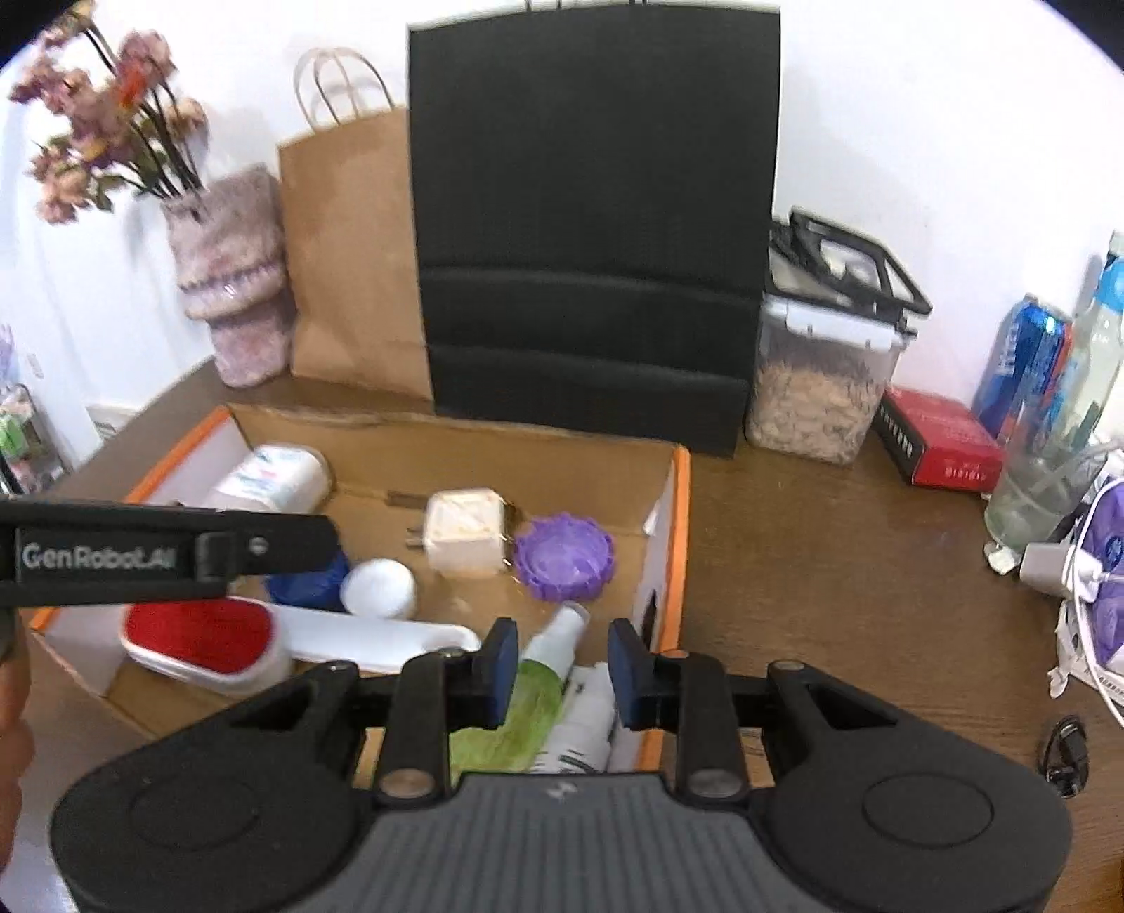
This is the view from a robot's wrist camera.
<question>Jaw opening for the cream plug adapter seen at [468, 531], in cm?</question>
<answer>4.6 cm.</answer>
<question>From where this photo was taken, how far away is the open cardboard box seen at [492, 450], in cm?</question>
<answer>30.6 cm.</answer>
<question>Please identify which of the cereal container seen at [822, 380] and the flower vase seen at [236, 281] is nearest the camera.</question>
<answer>The cereal container.</answer>
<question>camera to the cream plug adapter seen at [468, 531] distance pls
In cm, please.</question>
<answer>28.3 cm.</answer>
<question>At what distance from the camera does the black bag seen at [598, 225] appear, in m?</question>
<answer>0.305 m.</answer>
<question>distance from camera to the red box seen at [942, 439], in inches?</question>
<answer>13.0 in.</answer>
